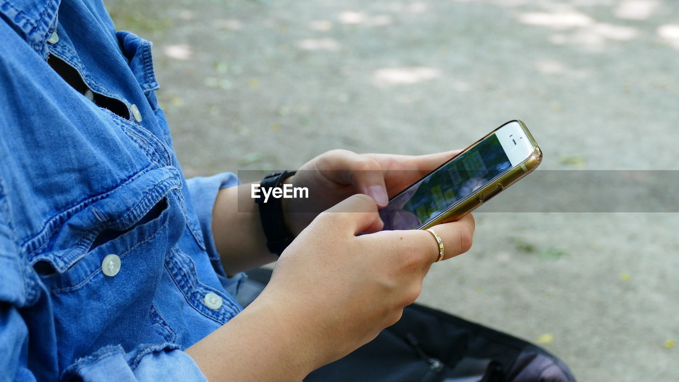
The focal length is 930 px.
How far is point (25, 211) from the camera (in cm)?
42.9
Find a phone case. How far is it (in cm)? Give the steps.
Pixel: (492, 185)
Endpoints: (419, 228), (536, 142)
Size in pixels = √((536 − 419)² + (228 − 142)²) = 145 px
Actual size ≈ 8.7 cm
Distance = focal length × actual size ÷ size in pixels = 930 × 8.7 ÷ 145 = 55.8 cm
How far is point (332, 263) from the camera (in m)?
0.50
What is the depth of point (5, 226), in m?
0.41
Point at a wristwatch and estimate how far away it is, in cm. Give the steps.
Pixel: (274, 214)
Endpoints: (271, 173), (276, 254)
Size in pixels = √((276 − 271)² + (254 − 173)²) = 81 px
Actual size ≈ 5.4 cm
Distance = focal length × actual size ÷ size in pixels = 930 × 5.4 ÷ 81 = 62.0 cm
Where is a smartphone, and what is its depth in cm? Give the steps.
Pixel: (465, 179)
Endpoints: (383, 228), (534, 140)
Size in pixels = √((534 − 383)² + (228 − 140)²) = 175 px
Actual size ≈ 10.9 cm
Distance = focal length × actual size ÷ size in pixels = 930 × 10.9 ÷ 175 = 57.9 cm
